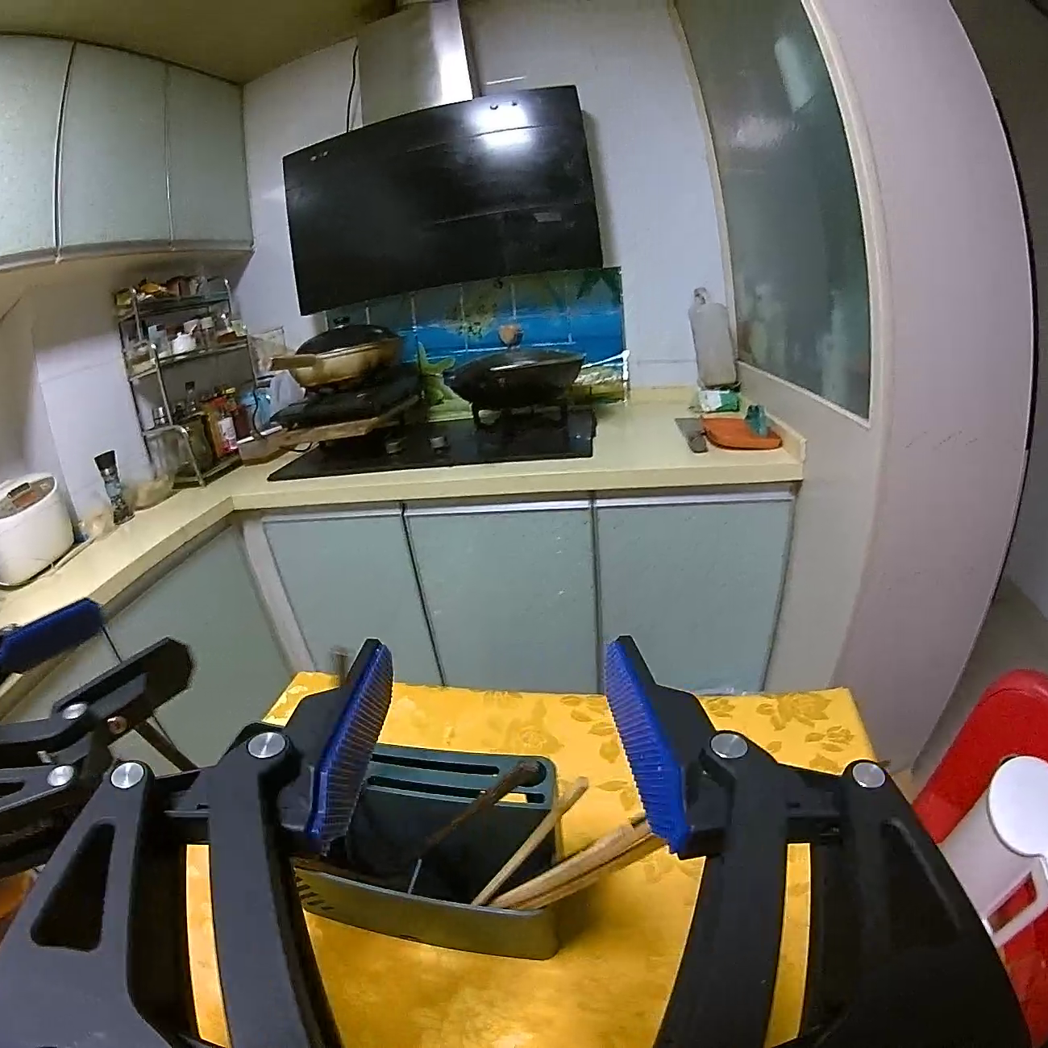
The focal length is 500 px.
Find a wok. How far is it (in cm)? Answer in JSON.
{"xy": [505, 380], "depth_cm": 95.5}
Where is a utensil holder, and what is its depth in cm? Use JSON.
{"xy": [415, 791], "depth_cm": 24.3}
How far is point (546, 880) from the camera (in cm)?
20.1
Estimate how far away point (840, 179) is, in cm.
41.4
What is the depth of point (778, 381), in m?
0.86
